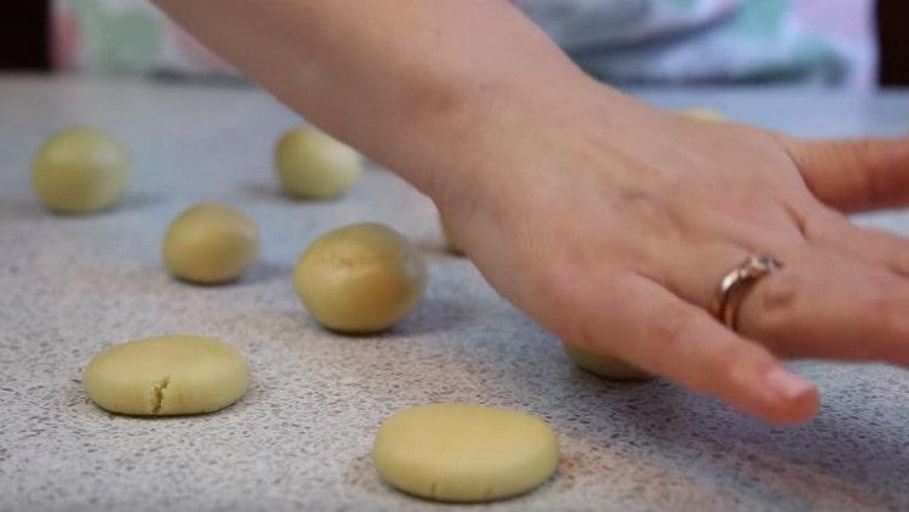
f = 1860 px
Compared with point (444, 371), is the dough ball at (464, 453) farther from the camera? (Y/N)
N
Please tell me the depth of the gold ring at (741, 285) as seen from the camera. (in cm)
About 43.8 cm
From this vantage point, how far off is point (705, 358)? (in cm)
About 41.7 cm
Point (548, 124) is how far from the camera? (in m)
About 0.479 m
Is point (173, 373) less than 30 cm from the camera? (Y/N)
N
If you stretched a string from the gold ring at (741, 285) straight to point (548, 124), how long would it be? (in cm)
About 7.3 cm
